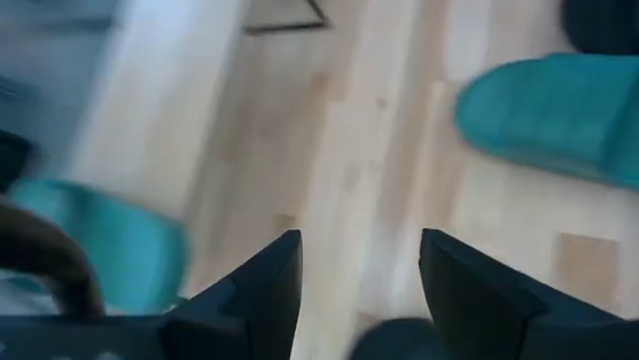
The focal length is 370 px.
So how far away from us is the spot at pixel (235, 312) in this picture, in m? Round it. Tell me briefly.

In this image, the depth of the spot at pixel (235, 312) is roughly 0.06 metres.

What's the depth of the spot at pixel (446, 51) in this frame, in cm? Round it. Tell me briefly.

The range from the camera to the spot at pixel (446, 51) is 41 centimetres.

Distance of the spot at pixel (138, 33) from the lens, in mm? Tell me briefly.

Measured from the camera, the spot at pixel (138, 33) is 430 millimetres away.

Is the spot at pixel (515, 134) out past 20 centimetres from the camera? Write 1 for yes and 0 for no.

1

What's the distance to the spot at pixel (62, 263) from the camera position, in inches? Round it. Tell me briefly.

The z-distance from the camera to the spot at pixel (62, 263) is 2 inches.

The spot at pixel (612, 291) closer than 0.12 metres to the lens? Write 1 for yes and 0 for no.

0

